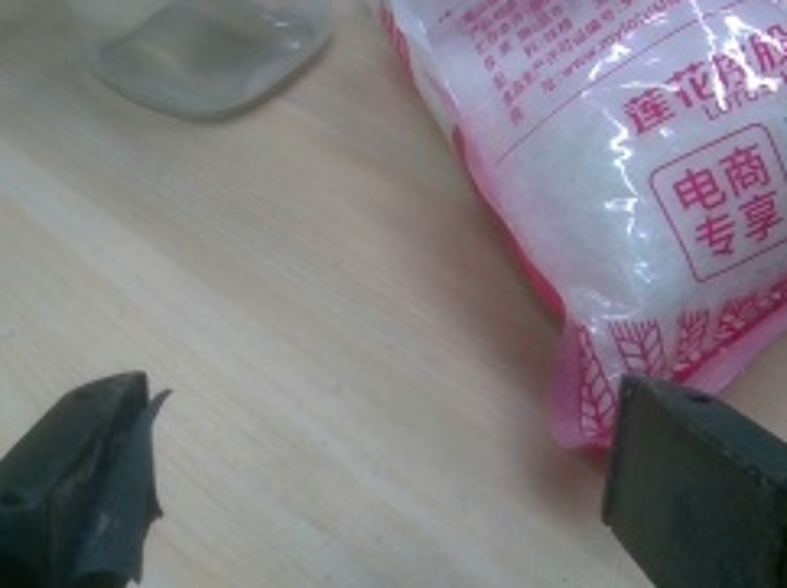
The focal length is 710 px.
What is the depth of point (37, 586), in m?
0.07
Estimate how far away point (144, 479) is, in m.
0.09
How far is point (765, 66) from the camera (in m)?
0.14
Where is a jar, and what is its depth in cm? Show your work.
Location: (196, 40)
Edges: (86, 47), (320, 47)
Apparent span = 320 - 86 = 234 px
Real span ≈ 8.2 cm
Distance from the camera = focal length × real span / apparent span = 710 × 8.2 / 234 = 24.9 cm
